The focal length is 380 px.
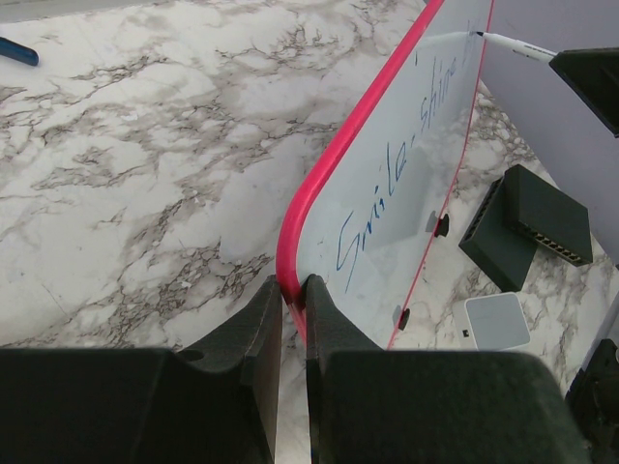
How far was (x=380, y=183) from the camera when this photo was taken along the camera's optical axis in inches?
7.65

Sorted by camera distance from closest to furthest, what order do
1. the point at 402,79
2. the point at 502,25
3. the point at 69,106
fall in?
the point at 402,79 → the point at 69,106 → the point at 502,25

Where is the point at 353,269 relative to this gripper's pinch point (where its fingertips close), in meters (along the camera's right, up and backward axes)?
(0.028, 0.002, -0.045)

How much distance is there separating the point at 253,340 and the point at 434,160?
11.03 inches

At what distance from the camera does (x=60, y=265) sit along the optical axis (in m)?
0.305

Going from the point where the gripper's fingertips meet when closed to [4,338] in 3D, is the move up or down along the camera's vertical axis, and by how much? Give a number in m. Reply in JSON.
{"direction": "down", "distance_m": 0.056}

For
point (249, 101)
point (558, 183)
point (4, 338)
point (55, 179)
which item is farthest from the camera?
point (558, 183)

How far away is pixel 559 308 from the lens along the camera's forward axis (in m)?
0.561

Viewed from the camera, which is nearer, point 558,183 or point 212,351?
point 212,351

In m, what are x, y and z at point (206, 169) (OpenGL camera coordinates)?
(-0.109, 0.068, -0.387)

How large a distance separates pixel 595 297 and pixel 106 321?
0.700m

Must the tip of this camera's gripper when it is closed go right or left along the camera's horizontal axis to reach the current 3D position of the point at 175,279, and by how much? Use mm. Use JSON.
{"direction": "left", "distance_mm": 116}

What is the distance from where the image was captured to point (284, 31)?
50.5 centimetres

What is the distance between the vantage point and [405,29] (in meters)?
0.632

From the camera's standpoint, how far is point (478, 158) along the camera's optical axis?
600 millimetres

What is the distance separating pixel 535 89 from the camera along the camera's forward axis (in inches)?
25.95

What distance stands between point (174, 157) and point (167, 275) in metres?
0.120

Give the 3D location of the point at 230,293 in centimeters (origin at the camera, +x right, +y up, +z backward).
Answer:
(-7.7, -5.3, -35.6)

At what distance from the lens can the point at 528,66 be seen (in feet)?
2.130

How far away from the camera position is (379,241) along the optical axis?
0.228 m

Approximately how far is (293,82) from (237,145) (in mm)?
130

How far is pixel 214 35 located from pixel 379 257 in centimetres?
36.5

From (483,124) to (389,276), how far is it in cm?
47.4

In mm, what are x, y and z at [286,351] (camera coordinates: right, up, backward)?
(-8, -34, -113)

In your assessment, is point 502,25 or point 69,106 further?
point 502,25

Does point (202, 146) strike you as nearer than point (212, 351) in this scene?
No

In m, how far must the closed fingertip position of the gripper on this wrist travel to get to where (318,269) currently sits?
0.011
